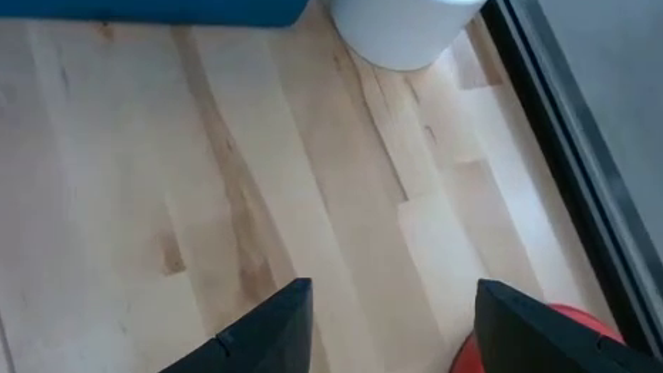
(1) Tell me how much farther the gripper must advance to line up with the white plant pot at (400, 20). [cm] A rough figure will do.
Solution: 22
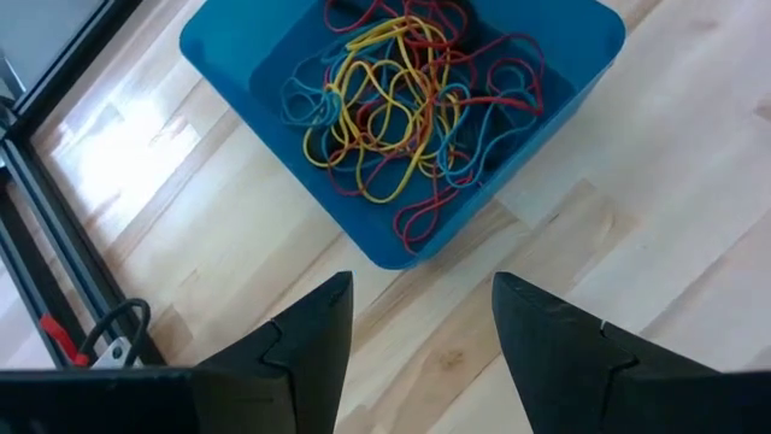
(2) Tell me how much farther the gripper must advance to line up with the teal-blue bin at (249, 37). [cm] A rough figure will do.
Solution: 27
